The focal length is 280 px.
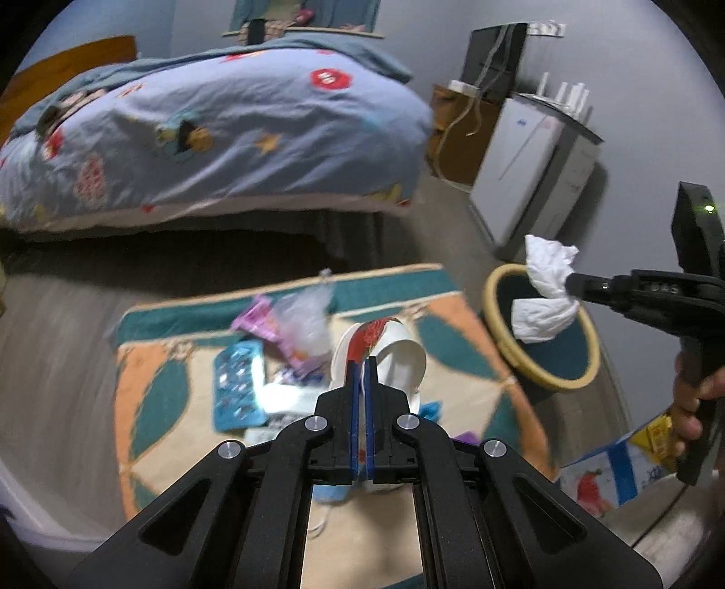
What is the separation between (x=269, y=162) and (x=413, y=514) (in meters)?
0.553

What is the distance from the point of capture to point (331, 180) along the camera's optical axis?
17.19 inches

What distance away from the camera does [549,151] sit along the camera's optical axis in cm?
62.7

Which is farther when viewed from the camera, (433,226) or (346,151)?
(433,226)

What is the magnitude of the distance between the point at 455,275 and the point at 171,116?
0.880 meters

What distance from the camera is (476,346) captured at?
0.371 metres

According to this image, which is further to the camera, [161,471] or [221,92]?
[221,92]

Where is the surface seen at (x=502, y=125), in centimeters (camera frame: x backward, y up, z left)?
(-84.6, 69.0, -55.3)

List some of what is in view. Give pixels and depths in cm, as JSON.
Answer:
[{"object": "paper cup", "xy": [398, 353], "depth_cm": 14.4}]

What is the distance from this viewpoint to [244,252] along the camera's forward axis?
0.745 m

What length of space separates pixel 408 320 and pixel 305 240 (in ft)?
1.760

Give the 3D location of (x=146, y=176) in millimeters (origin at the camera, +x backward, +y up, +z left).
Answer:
(-433, 272, 478)

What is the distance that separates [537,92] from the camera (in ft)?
2.538

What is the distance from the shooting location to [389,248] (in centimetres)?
87.4

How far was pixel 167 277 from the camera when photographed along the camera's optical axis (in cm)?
63.6

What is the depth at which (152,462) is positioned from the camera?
7.65 inches

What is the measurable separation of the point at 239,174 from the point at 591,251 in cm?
108.4

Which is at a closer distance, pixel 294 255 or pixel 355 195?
pixel 355 195
